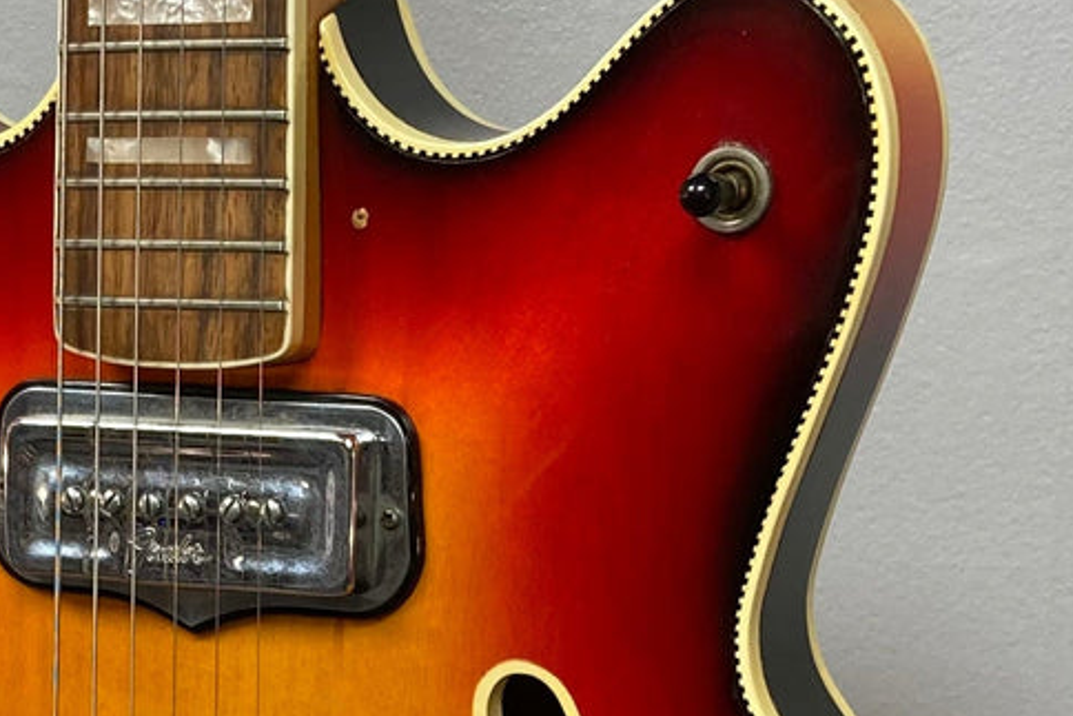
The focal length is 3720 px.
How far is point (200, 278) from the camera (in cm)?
83.5
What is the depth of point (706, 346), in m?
0.787
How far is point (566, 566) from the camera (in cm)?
81.0
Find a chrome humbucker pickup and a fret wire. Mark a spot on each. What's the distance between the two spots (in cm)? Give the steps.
Chrome humbucker pickup: pixel (202, 499), depth ≈ 83.9 cm
Fret wire: pixel (158, 244), depth ≈ 83.7 cm
Offset in the image plane ≈ 5.8 cm
Depth offset = 83.9 - 83.7 = 0.2 cm
Distance = √(offset in the image plane² + depth offset²) = √(5.8² + 0.2²) = 5.8 cm
